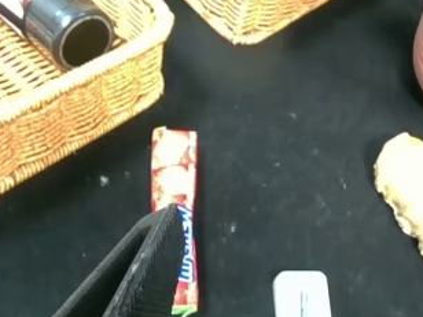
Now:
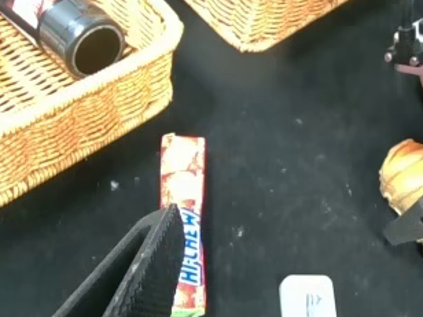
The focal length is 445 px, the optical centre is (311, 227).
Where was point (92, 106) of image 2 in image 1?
[80, 99]
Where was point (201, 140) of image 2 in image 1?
[192, 134]
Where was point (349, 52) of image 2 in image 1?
[343, 45]
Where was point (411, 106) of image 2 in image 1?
[406, 100]
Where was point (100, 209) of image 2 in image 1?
[89, 204]
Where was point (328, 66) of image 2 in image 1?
[322, 59]
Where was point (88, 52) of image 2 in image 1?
[76, 44]
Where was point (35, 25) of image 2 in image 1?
[20, 15]
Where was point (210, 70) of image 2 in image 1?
[202, 63]
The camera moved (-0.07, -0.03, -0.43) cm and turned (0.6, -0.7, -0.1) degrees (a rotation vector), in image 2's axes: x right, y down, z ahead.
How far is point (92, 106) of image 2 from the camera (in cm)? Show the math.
Same point in image 1: (80, 99)
Lens distortion: small
With the camera's turn undone = (80, 99) rotated by (-0.6, 0.7, 0.1) degrees = (88, 104)
Parallax in x = 88 - 92 = -4 px, too small to triangulate
Depth by eye ≈ 26.8 cm
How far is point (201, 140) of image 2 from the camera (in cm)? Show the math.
Same point in image 1: (192, 134)
Lens distortion: small
With the camera's turn undone = (192, 134) rotated by (-0.6, 0.7, 0.1) degrees = (198, 139)
Parallax in x = 198 - 201 = -3 px, too small to triangulate
Depth by eye ≈ 31.4 cm
